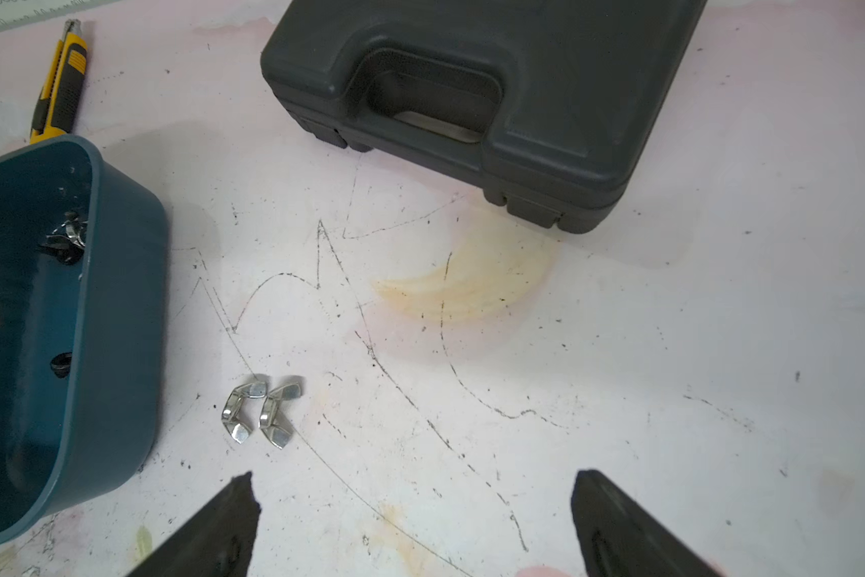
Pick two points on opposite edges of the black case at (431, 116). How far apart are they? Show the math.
Physical size ~ 21.8 cm
Edges: (293, 116), (655, 116)
Apparent size = 655 - 293 = 362 px
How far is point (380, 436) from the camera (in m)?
0.212
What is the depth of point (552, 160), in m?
0.159
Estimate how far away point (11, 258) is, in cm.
30.1
